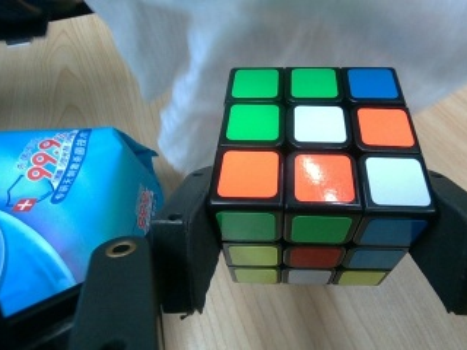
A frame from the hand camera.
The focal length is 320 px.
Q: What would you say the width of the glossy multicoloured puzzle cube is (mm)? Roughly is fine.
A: 48
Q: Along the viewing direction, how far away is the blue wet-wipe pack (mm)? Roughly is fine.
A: 128
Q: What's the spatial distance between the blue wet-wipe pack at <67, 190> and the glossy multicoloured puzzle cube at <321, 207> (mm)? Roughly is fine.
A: 114
